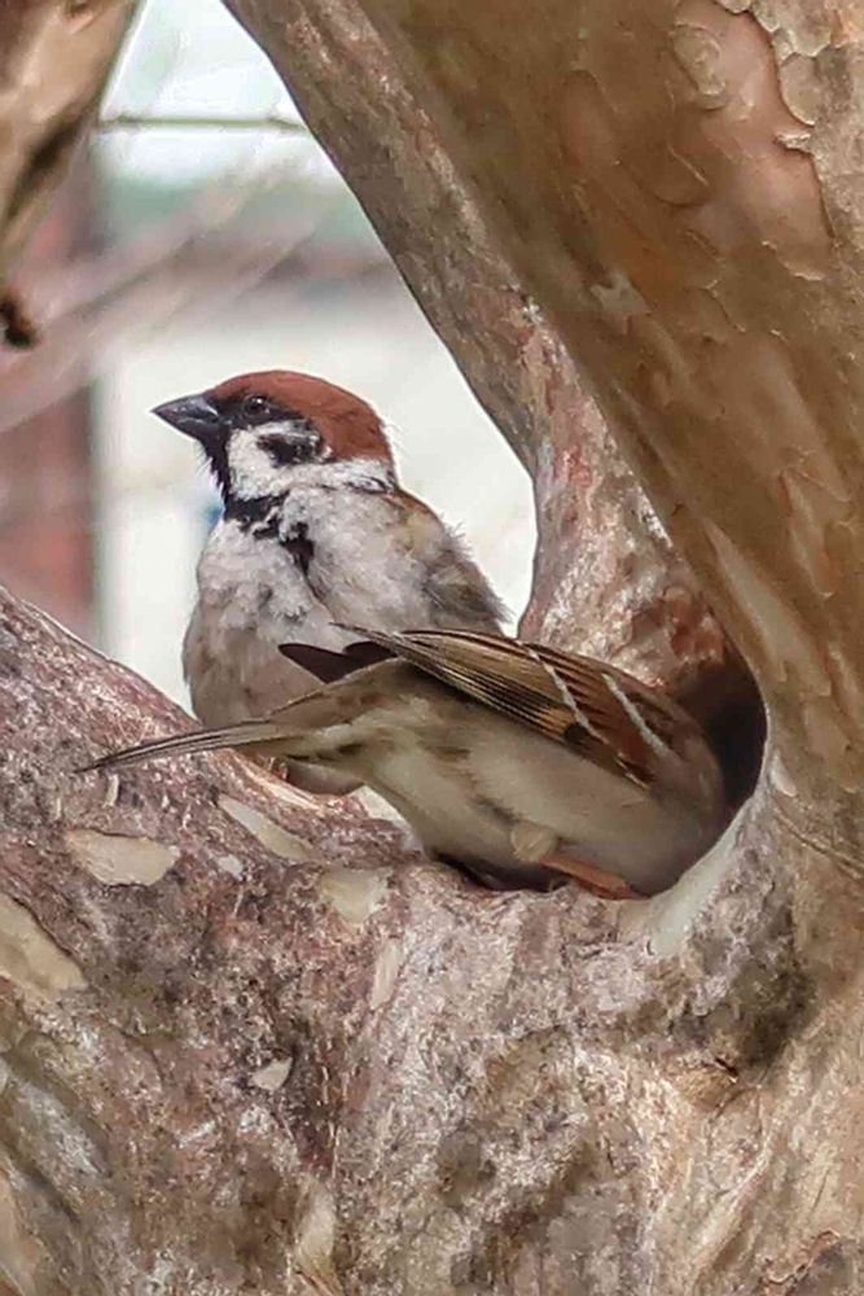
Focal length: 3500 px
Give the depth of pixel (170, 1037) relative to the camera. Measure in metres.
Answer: 0.518
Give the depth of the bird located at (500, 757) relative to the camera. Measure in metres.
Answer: 0.557
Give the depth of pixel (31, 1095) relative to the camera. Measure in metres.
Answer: 0.520
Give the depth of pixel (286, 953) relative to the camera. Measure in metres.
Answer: 0.526
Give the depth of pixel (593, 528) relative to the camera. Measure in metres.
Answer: 0.608
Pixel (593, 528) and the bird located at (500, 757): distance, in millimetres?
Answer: 66
